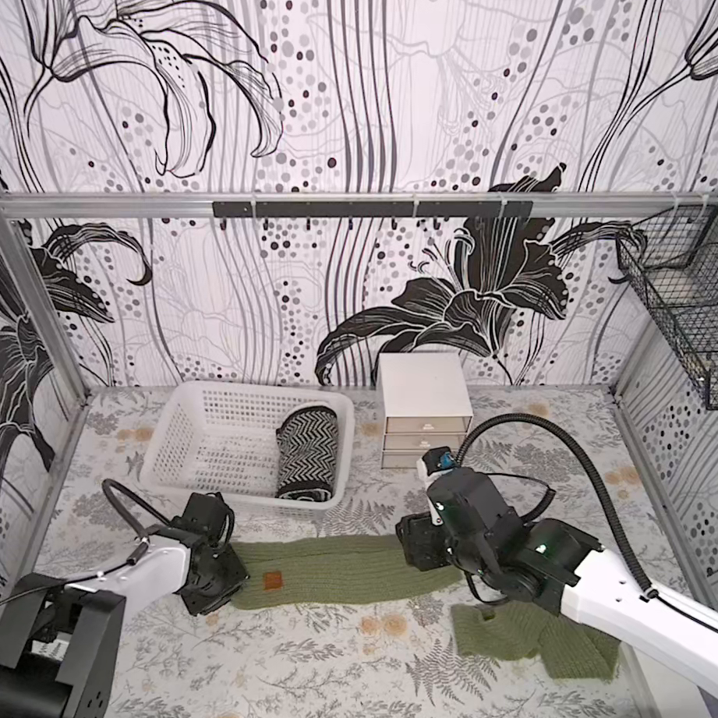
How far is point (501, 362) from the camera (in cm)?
122.5
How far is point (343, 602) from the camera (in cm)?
92.4
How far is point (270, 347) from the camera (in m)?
1.192
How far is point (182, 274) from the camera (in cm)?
106.2
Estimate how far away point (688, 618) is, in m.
0.470
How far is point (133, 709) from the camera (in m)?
0.828
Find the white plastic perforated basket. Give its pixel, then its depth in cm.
(206, 442), 113.3 cm
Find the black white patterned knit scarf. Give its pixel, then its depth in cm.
(308, 435), 102.9 cm
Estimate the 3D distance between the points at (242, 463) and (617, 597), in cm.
73.3
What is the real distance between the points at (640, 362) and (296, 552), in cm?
81.4
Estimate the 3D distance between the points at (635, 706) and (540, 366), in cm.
68.4
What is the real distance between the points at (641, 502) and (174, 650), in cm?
86.1
